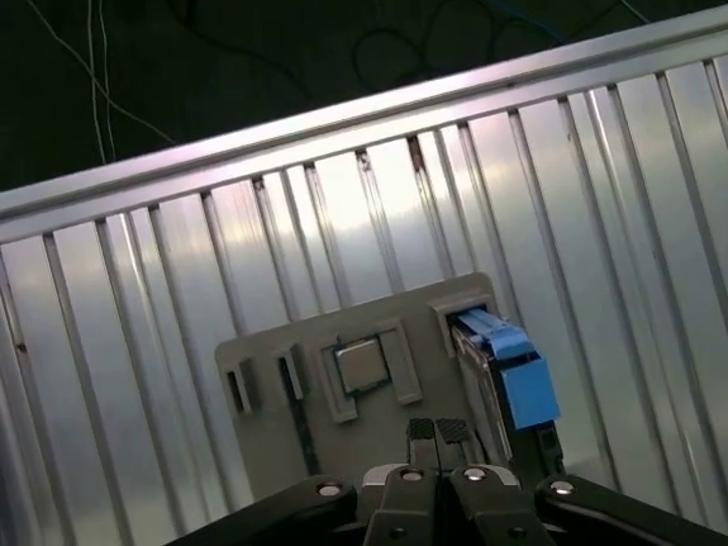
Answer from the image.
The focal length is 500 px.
1. How long would a straight line from the square chip located at (361,366) to the holder located at (258,414) be in cm? Just the number.
8.3
2. checking depth order, the holder or the disk nearer the camera?
disk
3. How wide should I open the fingers to get around the square chip in cm? Just the number.
3.2
4. the depth at the square chip in cm? Just the number.
35.6
